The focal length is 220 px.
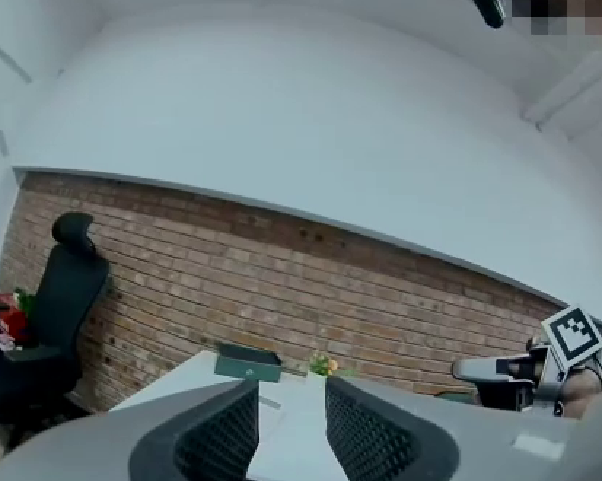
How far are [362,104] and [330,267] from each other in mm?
846

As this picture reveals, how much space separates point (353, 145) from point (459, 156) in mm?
574

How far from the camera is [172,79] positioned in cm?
106.4

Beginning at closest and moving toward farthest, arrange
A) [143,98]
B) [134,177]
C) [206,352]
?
[206,352]
[134,177]
[143,98]

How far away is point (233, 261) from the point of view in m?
0.990

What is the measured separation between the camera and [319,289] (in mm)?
979

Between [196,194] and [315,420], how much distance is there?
110.5cm

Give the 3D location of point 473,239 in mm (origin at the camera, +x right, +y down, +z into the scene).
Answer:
(838, -21, 923)

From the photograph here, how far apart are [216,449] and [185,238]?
108.9 centimetres

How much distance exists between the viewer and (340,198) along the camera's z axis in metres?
0.925

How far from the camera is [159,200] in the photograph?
1046 millimetres

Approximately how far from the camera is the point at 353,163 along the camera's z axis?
961 mm

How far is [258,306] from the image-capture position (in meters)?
0.945

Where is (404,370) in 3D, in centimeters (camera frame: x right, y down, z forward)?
(50.8, 62.2, 89.8)

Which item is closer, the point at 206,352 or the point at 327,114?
the point at 206,352

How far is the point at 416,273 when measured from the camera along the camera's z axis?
1018 mm

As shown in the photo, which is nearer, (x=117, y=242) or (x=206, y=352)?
(x=206, y=352)

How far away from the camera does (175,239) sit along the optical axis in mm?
1001

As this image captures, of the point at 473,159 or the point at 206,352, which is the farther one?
the point at 473,159

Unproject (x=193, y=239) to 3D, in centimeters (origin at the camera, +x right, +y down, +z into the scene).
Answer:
(-52.3, -1.0, 100.6)

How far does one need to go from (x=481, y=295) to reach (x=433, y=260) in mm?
380

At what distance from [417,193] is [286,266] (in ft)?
2.272

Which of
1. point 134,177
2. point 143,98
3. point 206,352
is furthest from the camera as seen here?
point 143,98
